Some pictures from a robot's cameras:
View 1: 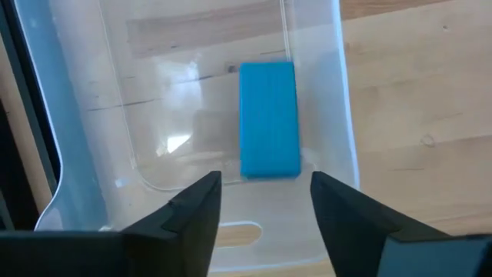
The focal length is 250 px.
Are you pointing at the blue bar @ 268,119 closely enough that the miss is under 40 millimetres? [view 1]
yes
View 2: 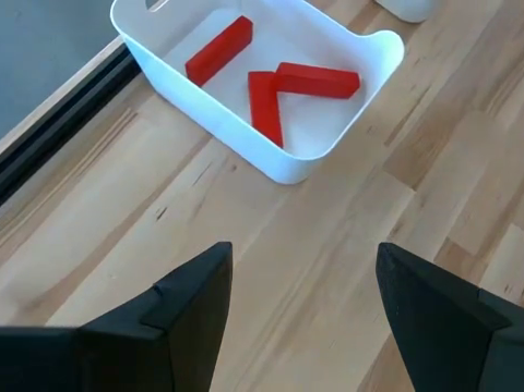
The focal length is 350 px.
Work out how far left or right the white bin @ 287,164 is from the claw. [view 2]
4 millimetres to the left
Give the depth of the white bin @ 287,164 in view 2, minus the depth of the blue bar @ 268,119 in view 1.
122 millimetres
